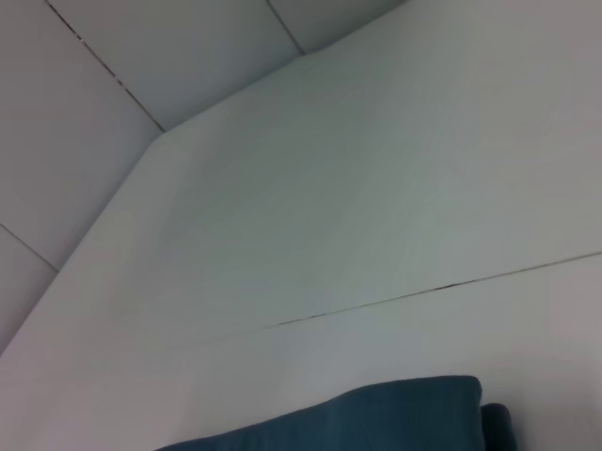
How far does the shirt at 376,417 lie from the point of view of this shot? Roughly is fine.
That's 34 centimetres.

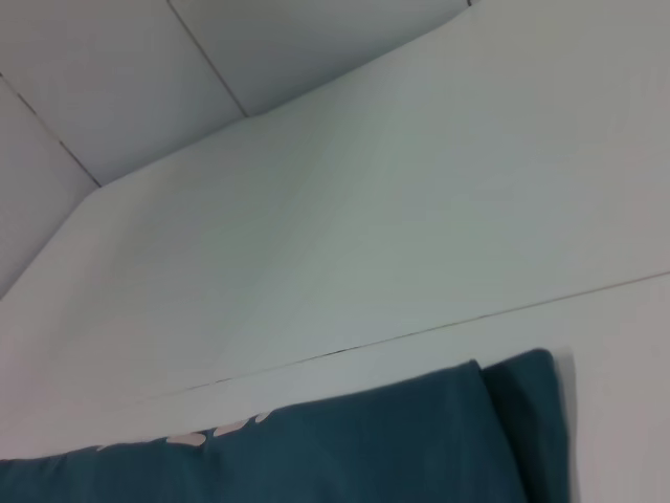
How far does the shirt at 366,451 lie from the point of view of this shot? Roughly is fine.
That's 38 centimetres.

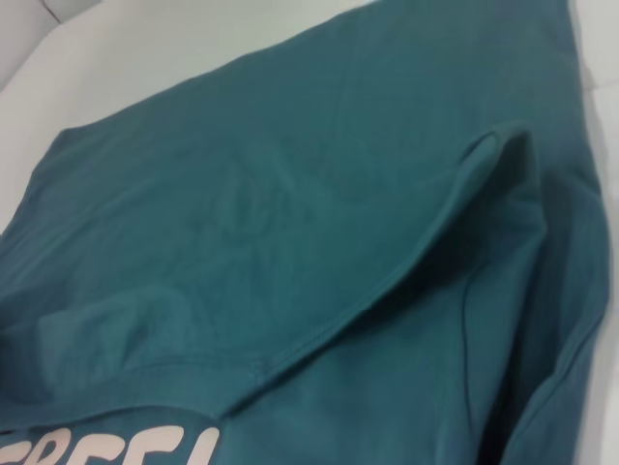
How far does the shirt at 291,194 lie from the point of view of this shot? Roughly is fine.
That's 39 centimetres.

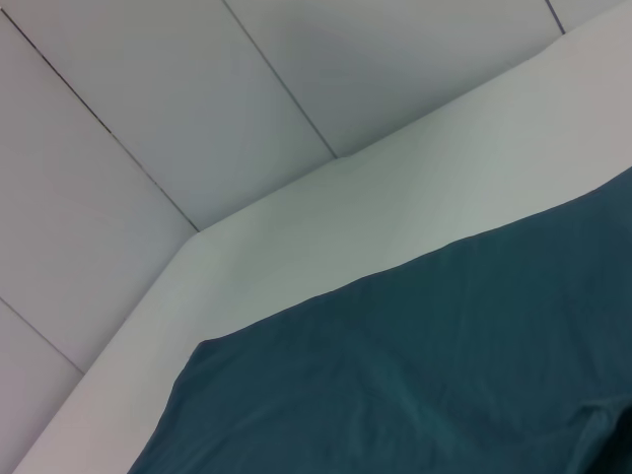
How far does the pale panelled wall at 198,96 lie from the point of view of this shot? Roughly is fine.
That's 105 centimetres.

